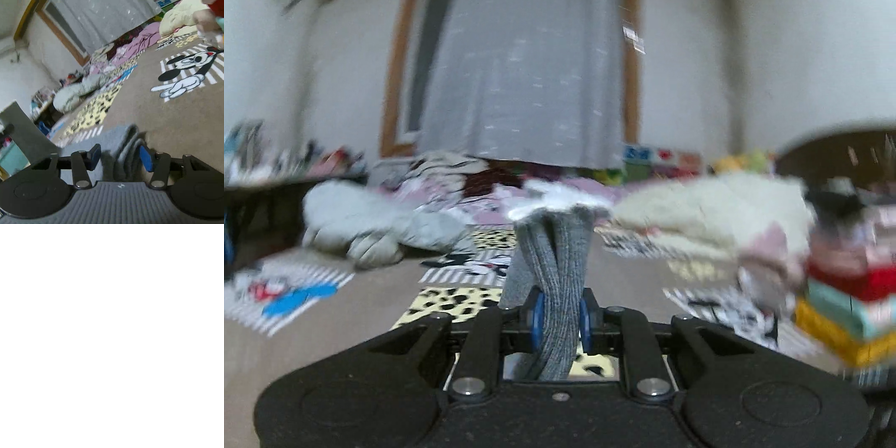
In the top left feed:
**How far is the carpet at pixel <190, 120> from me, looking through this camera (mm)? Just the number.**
141

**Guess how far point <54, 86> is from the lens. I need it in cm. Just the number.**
220.9

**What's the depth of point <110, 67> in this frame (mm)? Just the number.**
1223

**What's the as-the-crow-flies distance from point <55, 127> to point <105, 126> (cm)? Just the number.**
75.5

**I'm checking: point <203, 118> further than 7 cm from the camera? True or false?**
true

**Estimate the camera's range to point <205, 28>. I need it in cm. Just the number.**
17.8

